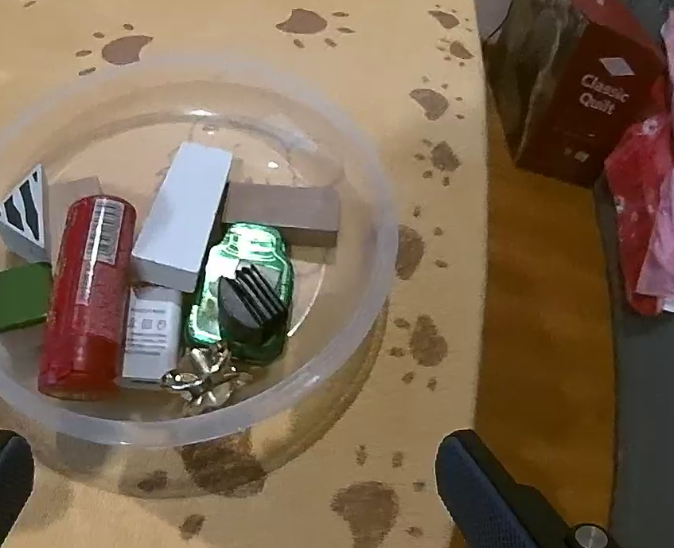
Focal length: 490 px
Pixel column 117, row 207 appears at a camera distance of 7.8 inches.
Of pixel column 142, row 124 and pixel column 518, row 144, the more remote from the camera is pixel column 518, row 144.
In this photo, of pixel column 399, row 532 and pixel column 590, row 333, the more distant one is pixel column 590, row 333.
